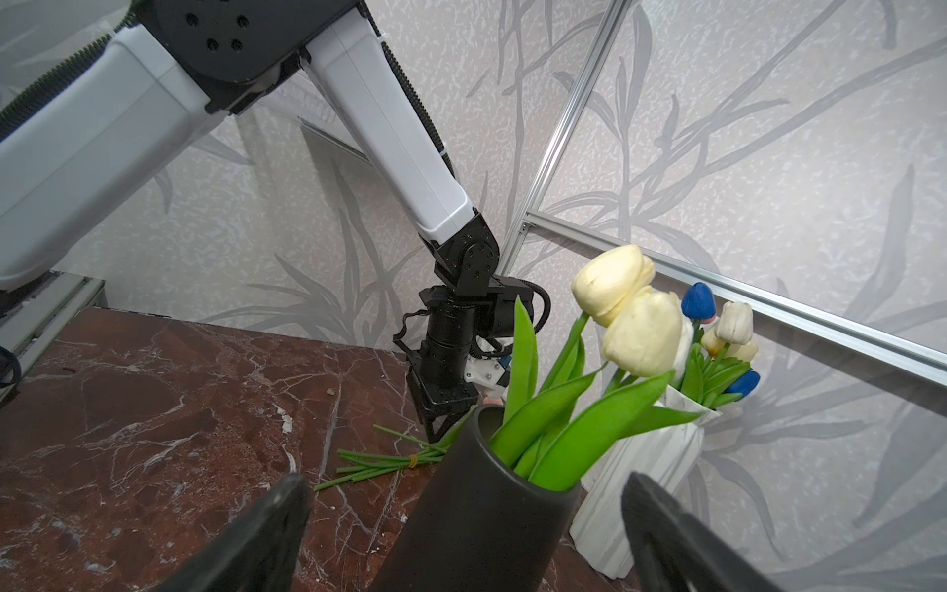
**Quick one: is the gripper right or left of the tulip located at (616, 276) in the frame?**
Left

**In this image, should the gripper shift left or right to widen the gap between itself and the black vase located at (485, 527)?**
Left

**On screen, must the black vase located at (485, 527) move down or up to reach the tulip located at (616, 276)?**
Up

